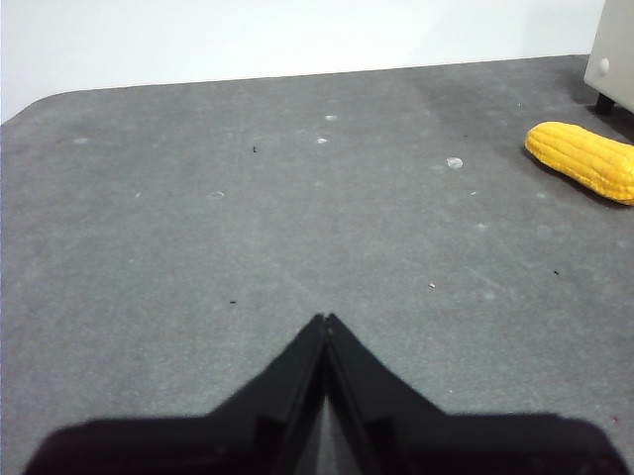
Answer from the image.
How should I move, left or right, to get my gripper in line with the yellow corn cob?
(A) left (B) right
Answer:
B
What advance is still needed to bring the fingertips level with the yellow corn cob?
(A) 4.7 inches (B) 10.0 inches
Answer:
B
